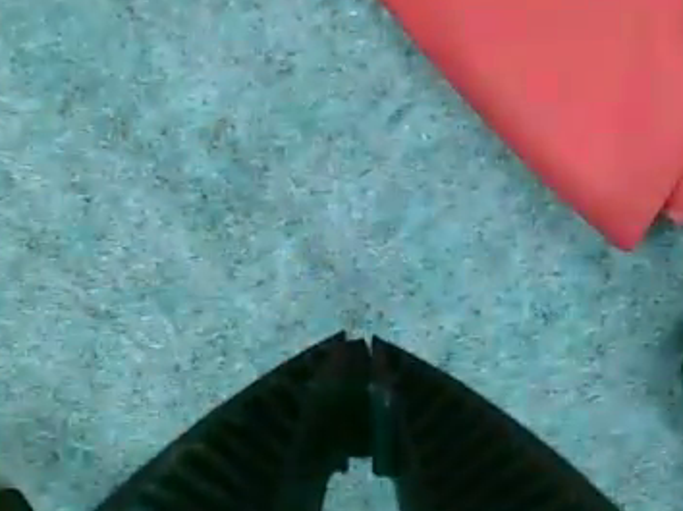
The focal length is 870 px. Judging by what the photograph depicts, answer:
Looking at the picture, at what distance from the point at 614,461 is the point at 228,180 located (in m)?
0.125

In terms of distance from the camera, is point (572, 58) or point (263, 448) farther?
point (572, 58)

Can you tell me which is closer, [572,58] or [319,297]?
[572,58]

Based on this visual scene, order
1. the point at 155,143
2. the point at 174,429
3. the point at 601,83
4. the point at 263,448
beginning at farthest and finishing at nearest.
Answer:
the point at 174,429 > the point at 155,143 > the point at 601,83 > the point at 263,448

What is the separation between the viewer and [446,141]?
7.63 inches

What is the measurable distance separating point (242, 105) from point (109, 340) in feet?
0.233

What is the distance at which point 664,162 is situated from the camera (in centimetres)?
16.9

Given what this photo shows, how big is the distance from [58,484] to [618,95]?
17.6cm

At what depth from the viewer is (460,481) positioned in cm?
10.4

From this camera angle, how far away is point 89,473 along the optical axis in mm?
241

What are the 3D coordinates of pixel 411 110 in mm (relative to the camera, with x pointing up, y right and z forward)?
(32, 15, 191)

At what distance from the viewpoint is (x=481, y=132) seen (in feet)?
0.632

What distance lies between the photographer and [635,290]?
20.7 centimetres

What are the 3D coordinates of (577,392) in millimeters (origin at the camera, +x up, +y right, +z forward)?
(-35, 60, 220)

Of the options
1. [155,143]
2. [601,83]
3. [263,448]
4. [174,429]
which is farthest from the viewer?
[174,429]

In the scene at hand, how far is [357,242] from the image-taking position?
0.207 metres

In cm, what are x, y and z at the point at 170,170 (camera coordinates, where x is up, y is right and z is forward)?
(1.9, -3.8, 20.2)

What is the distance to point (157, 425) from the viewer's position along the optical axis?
9.20 inches

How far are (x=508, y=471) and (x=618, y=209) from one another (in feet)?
0.284

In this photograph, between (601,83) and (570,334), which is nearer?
(601,83)

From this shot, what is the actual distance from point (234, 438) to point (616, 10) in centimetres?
11.3

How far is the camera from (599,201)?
0.175 m

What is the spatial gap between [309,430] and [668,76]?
103 mm
